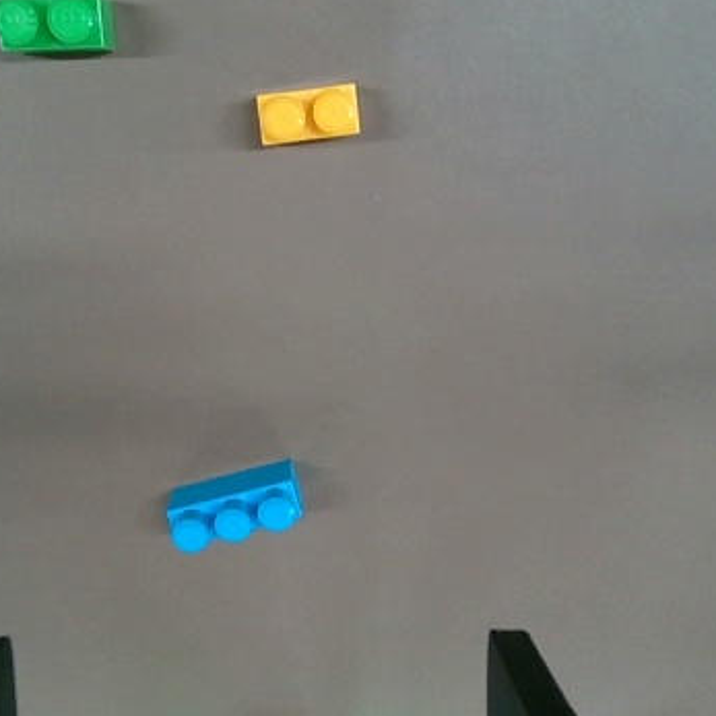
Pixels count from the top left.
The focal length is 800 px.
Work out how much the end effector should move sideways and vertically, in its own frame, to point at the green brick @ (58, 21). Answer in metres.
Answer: Left: 0.136 m and up: 0.225 m
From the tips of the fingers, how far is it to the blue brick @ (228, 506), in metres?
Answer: 0.419 m
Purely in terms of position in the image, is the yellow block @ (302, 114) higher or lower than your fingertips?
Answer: Higher
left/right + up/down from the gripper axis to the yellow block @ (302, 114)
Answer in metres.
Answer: Right: 0.008 m and up: 0.176 m
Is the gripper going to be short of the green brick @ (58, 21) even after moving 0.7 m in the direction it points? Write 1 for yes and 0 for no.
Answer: 0
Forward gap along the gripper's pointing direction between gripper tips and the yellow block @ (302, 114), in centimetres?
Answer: 35.0 cm
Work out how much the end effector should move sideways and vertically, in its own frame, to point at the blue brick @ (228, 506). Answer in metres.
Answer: Left: 0.046 m and down: 0.090 m
